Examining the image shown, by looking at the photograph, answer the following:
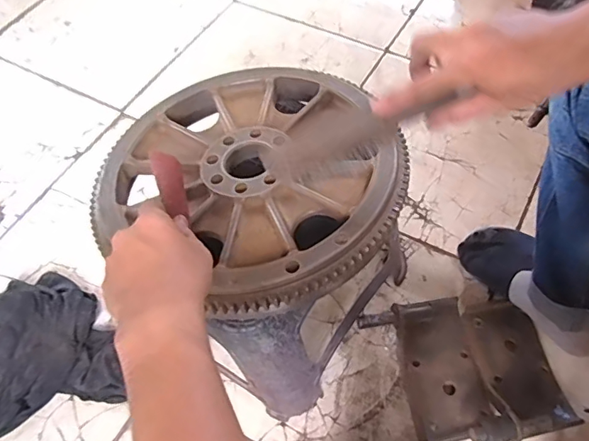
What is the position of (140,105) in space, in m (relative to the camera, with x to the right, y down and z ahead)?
(-0.309, -0.237, 1.076)

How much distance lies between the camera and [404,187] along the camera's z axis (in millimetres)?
467

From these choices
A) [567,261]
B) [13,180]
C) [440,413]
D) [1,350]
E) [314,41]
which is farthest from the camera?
[314,41]

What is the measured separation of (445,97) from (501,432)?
446 mm

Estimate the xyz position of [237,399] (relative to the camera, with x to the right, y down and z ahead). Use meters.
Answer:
(-0.079, 0.263, 0.719)

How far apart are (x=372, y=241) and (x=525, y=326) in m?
0.400

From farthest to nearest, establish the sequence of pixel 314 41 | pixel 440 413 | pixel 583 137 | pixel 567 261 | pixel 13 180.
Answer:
1. pixel 314 41
2. pixel 13 180
3. pixel 440 413
4. pixel 567 261
5. pixel 583 137

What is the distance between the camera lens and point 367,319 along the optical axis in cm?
68.4

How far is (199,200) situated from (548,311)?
455 mm

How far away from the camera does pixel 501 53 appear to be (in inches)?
13.16

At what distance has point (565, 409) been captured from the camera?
0.616 meters

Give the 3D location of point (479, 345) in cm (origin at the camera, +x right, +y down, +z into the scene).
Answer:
(28.0, 18.8, 68.6)

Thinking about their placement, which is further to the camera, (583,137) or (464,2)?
(464,2)

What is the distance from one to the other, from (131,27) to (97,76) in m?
0.155

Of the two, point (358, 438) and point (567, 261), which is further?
point (358, 438)

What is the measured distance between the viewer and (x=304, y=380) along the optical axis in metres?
0.614

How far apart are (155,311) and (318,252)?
0.165 metres

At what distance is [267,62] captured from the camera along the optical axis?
1089 millimetres

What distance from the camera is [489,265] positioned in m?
0.725

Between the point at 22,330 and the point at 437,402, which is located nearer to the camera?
the point at 437,402

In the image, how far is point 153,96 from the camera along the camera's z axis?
108.2 centimetres

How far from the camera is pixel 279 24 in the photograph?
1158 mm

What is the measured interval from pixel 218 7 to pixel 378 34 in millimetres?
391
